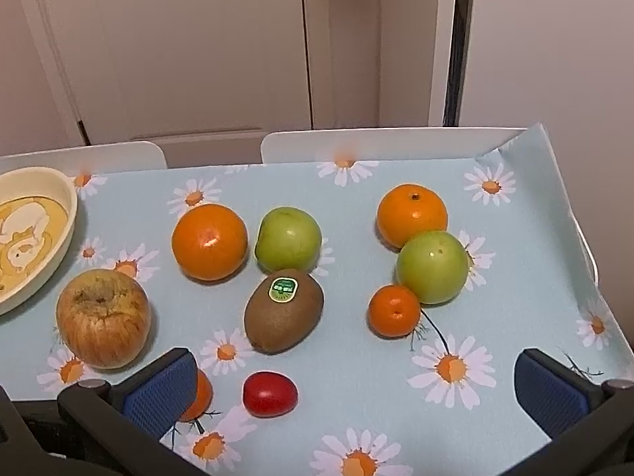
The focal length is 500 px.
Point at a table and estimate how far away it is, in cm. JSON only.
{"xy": [545, 198], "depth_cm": 41.7}
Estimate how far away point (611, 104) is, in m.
0.535
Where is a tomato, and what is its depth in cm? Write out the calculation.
Position in the image: (270, 393)
Edge pixels: (242, 395), (298, 395)
Size in the image = 298 - 242 = 56 px
Physical size: about 3.6 cm
Distance from the camera = focal length * physical size / size in the image = 500 * 3.6 / 56 = 32.1 cm
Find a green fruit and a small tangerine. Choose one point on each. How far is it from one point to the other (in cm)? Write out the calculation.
Green fruit: pixel (288, 238), depth: about 37.1 cm
Small tangerine: pixel (395, 309), depth: about 34.1 cm
Gap in the image plane: about 9.2 cm
Depth gap = 37.1 - 34.1 = 3.0 cm
Total distance = sqrt(gap in the image plane^2 + depth gap^2) = sqrt(9.2^2 + 3.0^2) = 9.7 cm
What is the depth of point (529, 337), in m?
0.351
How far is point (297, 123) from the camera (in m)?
1.484
